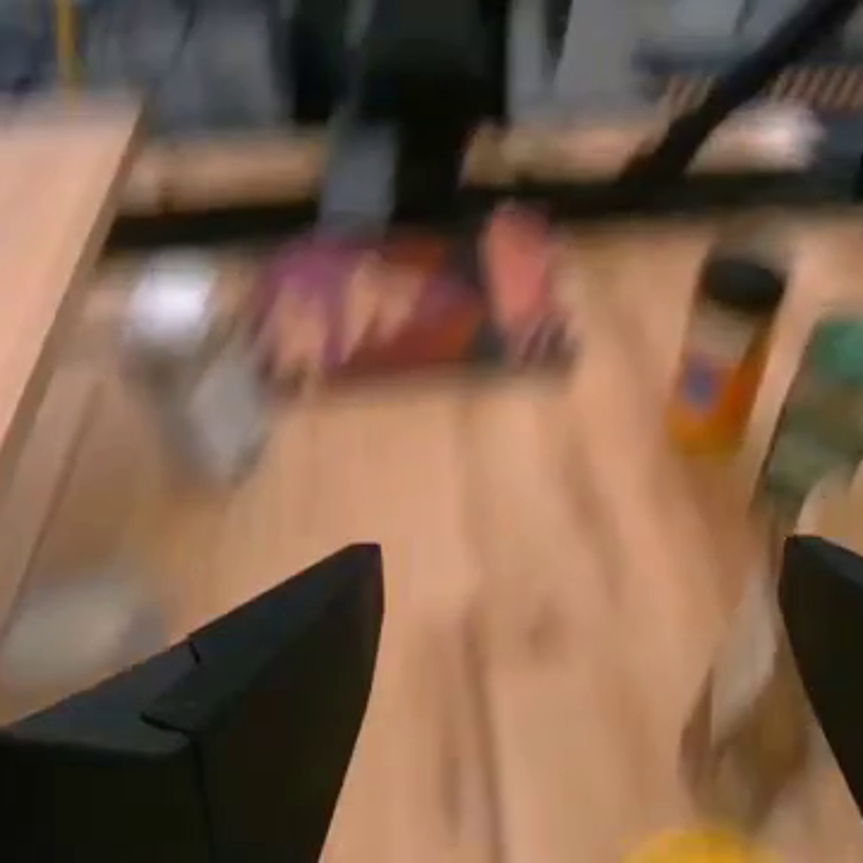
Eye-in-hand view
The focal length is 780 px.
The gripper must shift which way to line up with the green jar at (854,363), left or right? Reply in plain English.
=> Hmm, right.
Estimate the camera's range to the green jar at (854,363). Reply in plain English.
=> It's about 13.2 inches away.
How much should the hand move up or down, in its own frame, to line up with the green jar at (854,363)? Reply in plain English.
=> Go 1.1 inches down.
